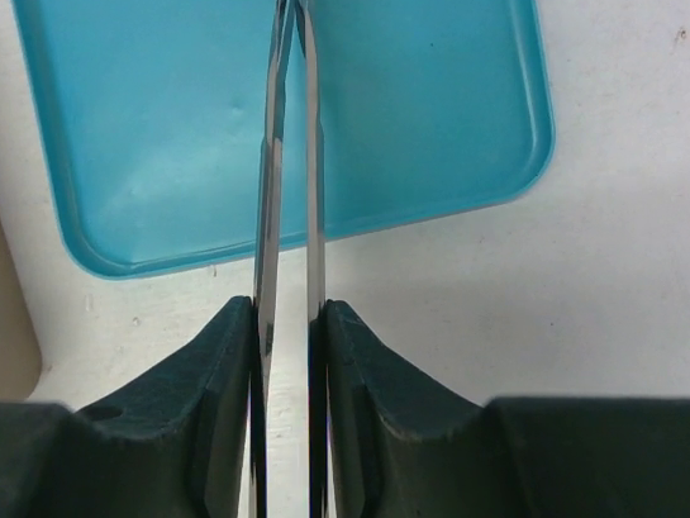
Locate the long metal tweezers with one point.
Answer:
(269,181)

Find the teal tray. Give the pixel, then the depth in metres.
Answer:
[412,93], 0.205 metres

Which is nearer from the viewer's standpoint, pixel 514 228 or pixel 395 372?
pixel 395 372

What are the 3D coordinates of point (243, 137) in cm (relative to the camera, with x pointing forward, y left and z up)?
(20.7, 3.9, 4.7)

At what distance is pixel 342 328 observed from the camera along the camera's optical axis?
119mm

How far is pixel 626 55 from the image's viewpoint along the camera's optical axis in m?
0.20

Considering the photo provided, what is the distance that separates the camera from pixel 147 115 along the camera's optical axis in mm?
207

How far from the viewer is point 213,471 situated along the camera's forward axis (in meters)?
0.08

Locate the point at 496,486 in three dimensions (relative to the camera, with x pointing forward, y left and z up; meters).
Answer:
(0.038, -0.010, -0.015)

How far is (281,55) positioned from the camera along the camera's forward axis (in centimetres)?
20.4

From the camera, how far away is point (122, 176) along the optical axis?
0.21m

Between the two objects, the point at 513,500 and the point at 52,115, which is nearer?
the point at 513,500

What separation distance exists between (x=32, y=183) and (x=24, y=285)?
42 millimetres

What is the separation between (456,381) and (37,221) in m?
0.18

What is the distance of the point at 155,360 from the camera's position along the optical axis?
0.21m

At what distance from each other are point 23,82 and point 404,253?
0.17 meters

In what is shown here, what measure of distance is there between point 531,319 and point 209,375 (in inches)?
5.90

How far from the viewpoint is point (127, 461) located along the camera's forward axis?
44 mm

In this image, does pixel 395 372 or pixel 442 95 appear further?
pixel 442 95
